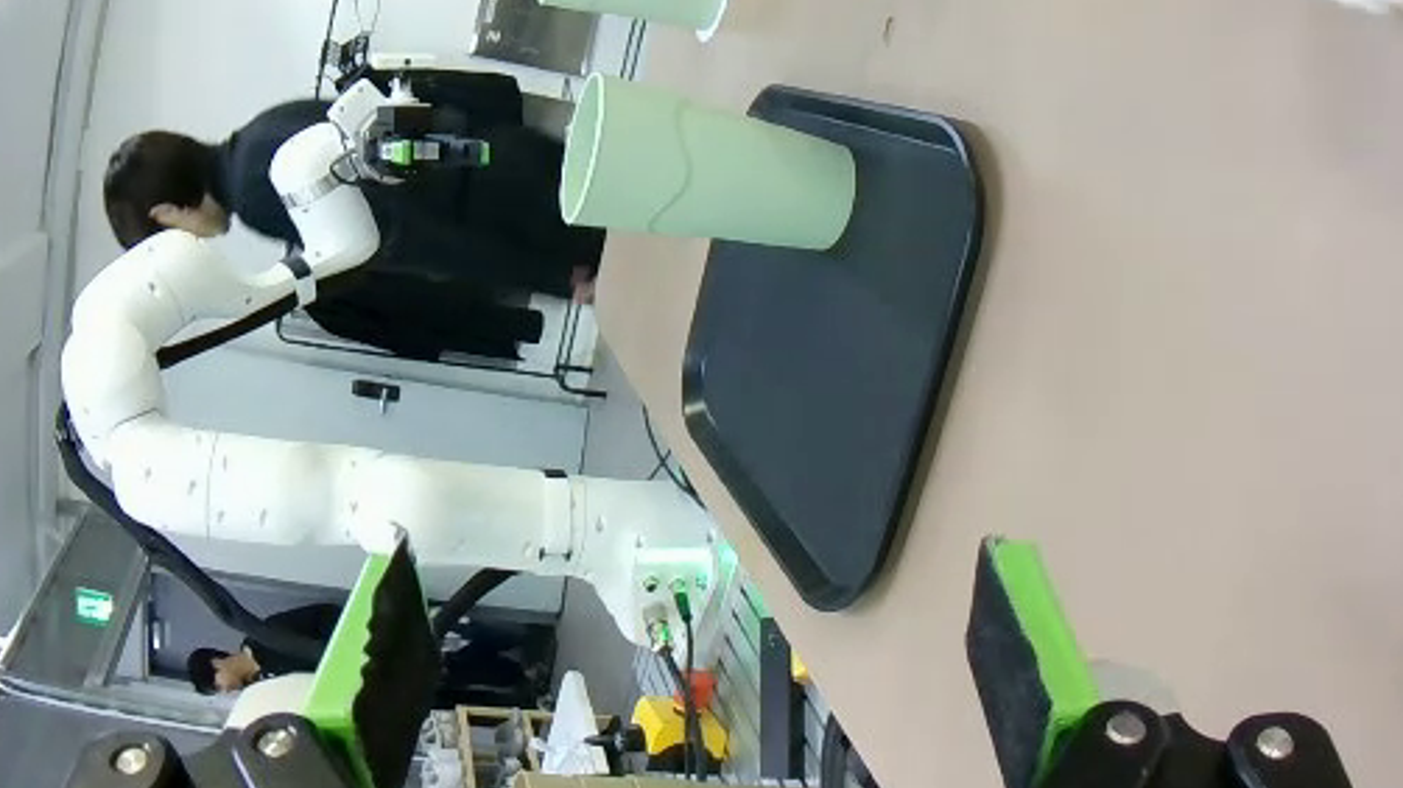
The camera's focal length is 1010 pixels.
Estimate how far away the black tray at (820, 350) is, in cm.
59.2
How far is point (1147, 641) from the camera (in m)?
0.312
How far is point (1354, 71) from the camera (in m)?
0.261
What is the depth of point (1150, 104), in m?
0.356
